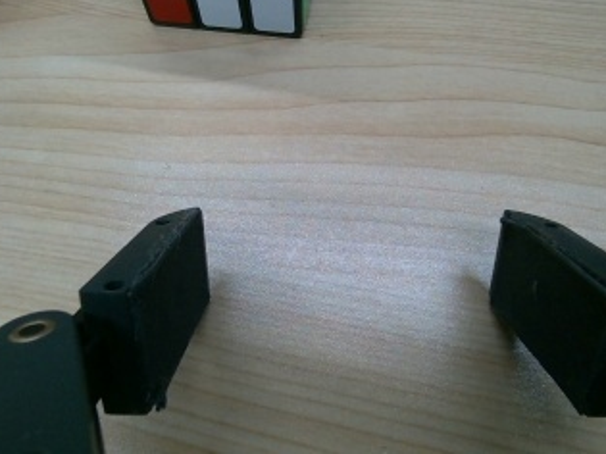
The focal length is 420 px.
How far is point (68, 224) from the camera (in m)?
0.114
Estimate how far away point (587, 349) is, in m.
0.065
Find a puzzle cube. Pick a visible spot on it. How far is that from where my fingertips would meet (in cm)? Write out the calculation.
Where the fingertips would meet: at (349, 247), depth ≈ 11.2 cm
Puzzle cube: at (270, 14), depth ≈ 14.2 cm
Ahead = object depth − fingertip depth = 14.2 − 11.2 = 3.0 cm
Right of the fingertips ≈ -2.5 cm
Down from the fingertips ≈ -7.7 cm
Total distance = √(ahead² + right² + down²) = √(3.0² + (-2.5)² + (-7.7)²) = 8.6 cm
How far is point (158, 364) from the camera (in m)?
0.068
